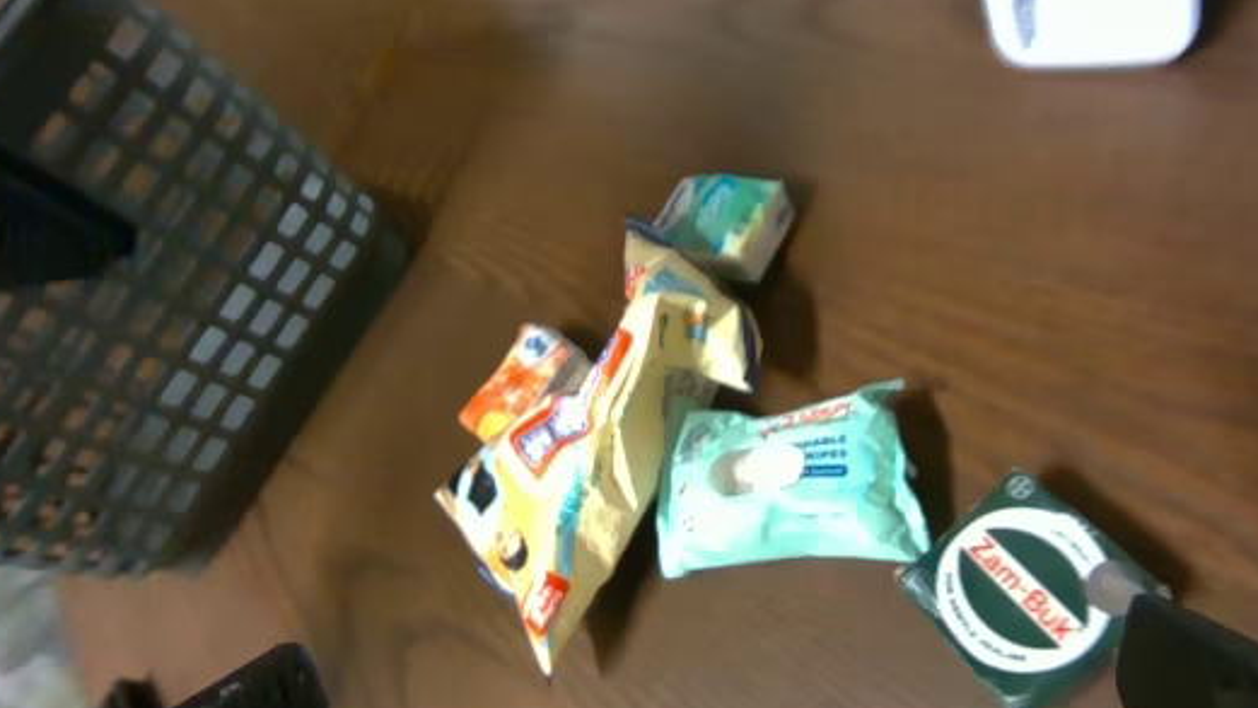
Input: Looking through the back of a transparency of this image, is the yellow packet @ x=544, y=501 on the left or right of the pale green packet @ x=785, y=489?
Output: right
Input: If the picture were mirrored horizontally, on which side of the yellow packet @ x=544, y=501 would the pale green packet @ x=785, y=489 show up, left or right?
Output: left
